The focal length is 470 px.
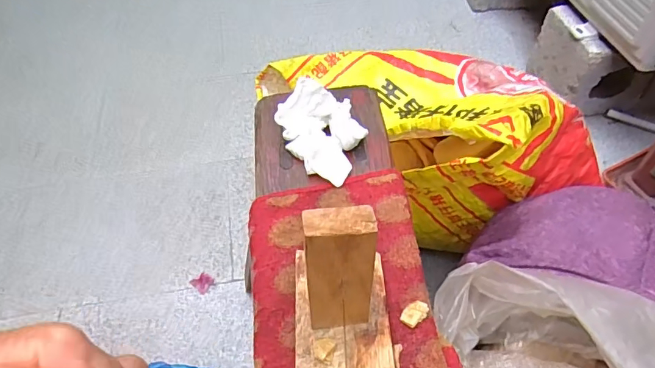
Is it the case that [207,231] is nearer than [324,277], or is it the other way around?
[324,277]

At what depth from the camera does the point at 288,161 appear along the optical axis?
0.486 m

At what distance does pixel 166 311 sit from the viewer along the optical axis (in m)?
0.845

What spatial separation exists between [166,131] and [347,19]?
0.654m

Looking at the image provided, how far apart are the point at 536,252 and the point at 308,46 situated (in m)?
0.953

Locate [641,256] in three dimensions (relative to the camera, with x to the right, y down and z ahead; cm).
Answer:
(36.7, 8.5, 55.1)

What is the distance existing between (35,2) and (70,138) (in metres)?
0.825

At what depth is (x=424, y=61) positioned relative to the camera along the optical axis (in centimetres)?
76.4

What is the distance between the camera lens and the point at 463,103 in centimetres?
66.5

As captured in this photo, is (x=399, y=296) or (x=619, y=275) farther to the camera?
(x=619, y=275)

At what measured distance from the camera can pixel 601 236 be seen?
0.560 meters

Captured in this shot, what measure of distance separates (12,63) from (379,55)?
3.998 feet

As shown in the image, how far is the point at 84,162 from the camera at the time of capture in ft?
3.565

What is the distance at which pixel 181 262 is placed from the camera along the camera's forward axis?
0.905m

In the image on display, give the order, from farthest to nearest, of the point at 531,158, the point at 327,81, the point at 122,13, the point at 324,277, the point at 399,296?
the point at 122,13 → the point at 327,81 → the point at 531,158 → the point at 399,296 → the point at 324,277

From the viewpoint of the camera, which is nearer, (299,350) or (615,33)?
(299,350)

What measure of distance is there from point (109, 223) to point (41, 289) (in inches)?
6.71

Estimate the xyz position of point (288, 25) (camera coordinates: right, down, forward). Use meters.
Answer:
(-0.118, -0.477, 1.414)

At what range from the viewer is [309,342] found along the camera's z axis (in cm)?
35.0

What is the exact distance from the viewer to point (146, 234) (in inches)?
37.52

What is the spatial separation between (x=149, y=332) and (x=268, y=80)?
482 mm

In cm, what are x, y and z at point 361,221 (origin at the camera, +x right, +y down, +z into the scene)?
(2.0, 2.2, 27.5)

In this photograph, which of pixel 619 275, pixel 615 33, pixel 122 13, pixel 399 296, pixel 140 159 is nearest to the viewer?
pixel 399 296
